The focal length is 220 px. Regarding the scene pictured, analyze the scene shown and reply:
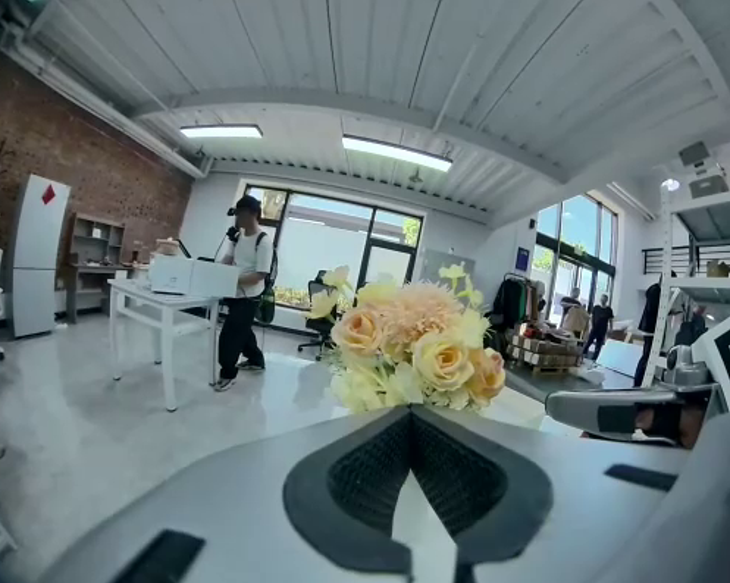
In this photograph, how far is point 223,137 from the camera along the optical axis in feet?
9.319

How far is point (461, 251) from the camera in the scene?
3.649 meters

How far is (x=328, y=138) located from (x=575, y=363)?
197.04 inches

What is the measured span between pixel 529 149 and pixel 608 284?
17.471 feet

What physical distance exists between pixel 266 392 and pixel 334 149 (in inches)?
121.72

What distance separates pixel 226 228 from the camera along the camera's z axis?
380.0 centimetres

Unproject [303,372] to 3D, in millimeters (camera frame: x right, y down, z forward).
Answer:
(-681, 862, 2317)

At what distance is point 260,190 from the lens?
12.990ft

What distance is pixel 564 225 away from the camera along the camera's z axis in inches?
149.52

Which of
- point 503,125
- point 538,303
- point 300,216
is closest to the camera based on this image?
point 503,125

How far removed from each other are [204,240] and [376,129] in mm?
3537

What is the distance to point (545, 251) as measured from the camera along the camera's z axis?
379.0 cm

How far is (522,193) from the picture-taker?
2.533m

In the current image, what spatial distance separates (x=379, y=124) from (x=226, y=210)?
3.160 metres

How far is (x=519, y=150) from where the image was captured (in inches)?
67.97

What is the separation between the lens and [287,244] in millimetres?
3967

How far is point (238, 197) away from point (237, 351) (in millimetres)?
3288

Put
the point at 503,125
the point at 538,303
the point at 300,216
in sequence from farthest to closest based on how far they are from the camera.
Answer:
1. the point at 300,216
2. the point at 538,303
3. the point at 503,125

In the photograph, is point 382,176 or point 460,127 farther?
point 382,176

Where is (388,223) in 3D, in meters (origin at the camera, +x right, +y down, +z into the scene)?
(0.407, -1.236, 3.935)

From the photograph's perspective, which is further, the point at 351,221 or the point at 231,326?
the point at 351,221

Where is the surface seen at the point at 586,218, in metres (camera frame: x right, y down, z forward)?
(5.507, -1.976, 3.789)

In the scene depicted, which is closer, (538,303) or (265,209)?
(538,303)
